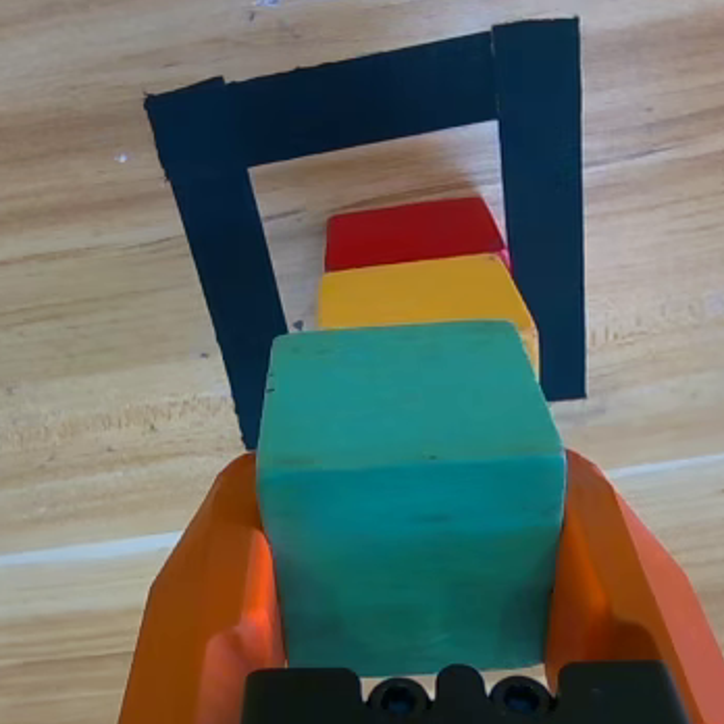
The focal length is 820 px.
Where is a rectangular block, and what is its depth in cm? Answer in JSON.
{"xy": [408, 442], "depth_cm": 10.9}
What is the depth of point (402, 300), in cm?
15.8
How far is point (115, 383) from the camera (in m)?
0.235
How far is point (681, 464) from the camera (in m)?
0.253
